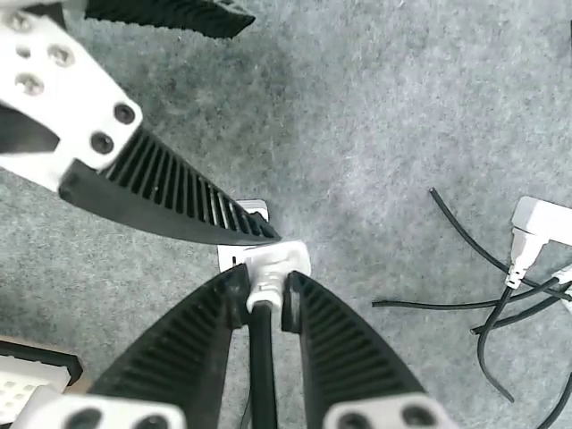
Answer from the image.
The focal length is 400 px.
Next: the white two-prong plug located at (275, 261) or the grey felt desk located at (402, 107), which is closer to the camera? white two-prong plug
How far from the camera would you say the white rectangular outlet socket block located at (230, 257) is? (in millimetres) 233
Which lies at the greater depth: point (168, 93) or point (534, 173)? point (534, 173)
